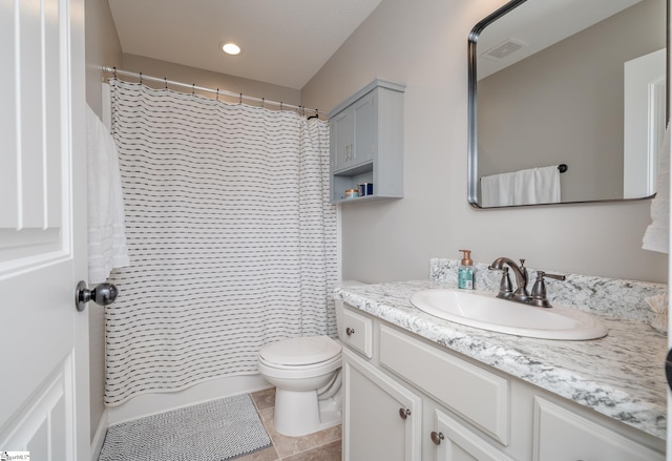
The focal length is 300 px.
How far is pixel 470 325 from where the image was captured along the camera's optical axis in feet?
2.46

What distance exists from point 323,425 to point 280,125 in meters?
1.94

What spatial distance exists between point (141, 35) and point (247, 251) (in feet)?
5.77

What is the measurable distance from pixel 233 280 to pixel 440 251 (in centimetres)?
134

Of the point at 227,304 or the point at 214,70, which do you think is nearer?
the point at 227,304

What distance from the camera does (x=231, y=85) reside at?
2775 millimetres

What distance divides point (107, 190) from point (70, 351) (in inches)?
34.9

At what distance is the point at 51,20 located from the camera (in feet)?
1.76

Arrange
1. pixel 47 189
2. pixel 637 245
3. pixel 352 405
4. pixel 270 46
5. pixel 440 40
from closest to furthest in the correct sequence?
1. pixel 47 189
2. pixel 637 245
3. pixel 352 405
4. pixel 440 40
5. pixel 270 46

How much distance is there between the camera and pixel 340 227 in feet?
7.68

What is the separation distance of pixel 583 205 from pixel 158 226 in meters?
2.05

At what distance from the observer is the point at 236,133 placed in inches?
79.6

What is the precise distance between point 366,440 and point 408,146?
1355mm

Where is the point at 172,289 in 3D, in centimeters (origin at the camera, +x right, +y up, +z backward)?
(-101, -36, -186)

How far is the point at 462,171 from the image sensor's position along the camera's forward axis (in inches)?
52.3

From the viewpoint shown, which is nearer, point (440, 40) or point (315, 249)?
point (440, 40)

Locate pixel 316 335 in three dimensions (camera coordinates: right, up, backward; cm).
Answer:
(-14, -75, -214)

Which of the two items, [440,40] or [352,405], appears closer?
[352,405]

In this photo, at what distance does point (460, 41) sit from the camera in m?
1.34

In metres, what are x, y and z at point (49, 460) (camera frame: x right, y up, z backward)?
(-0.47, -0.38, -0.50)

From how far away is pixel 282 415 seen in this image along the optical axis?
1.67 meters

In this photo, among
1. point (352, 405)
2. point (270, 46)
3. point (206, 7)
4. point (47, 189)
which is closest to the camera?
point (47, 189)

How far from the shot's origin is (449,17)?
139cm
